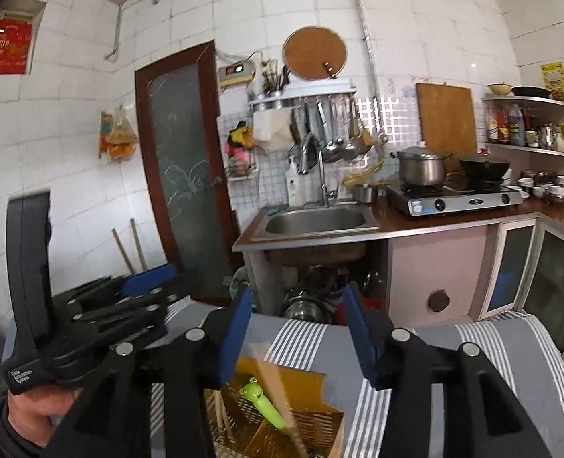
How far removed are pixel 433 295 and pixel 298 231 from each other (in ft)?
2.44

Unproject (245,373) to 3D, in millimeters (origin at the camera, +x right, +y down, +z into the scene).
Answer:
(-38, 141, 211)

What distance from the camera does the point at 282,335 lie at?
0.45m

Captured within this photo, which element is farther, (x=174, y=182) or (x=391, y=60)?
(x=174, y=182)

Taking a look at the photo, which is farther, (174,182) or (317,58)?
(174,182)

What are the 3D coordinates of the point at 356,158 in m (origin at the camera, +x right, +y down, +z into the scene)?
(0.416, -0.396, 1.310)

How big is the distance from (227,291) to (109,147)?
137.1 centimetres

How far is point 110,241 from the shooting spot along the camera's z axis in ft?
4.67

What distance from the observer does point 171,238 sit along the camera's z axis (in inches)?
66.60

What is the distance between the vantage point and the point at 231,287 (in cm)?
132.8

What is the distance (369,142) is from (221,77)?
944mm

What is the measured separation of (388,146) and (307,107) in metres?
0.51

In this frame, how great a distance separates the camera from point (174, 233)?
169.4cm

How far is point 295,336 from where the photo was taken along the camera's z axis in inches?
17.50

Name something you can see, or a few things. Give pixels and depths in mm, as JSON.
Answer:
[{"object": "yellow slotted utensil basket", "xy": [327, 425], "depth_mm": 194}, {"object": "green frog-headed utensil", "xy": [265, 403], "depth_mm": 189}]

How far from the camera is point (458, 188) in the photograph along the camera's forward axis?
96.0cm

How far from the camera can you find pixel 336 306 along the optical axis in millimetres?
1235
